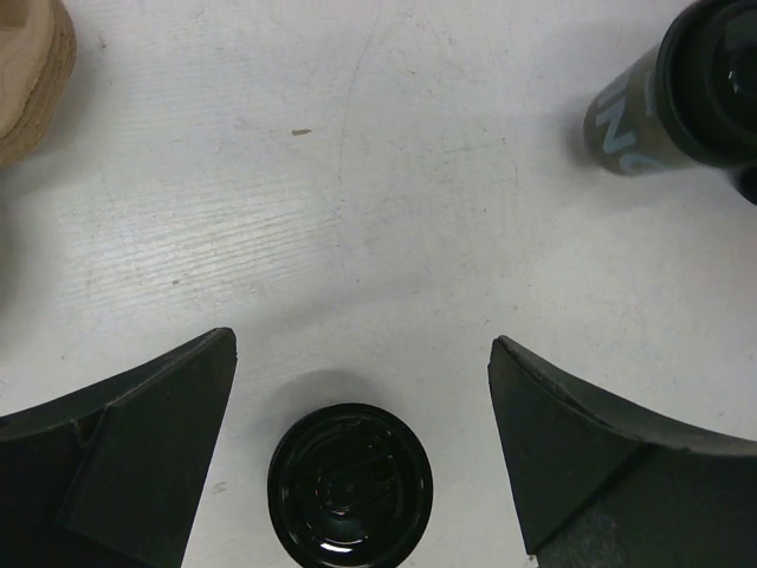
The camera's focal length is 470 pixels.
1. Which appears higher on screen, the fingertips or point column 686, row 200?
Point column 686, row 200 is higher in the image.
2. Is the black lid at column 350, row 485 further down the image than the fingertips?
Yes.
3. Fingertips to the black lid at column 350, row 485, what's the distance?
Something like 14.8 centimetres.
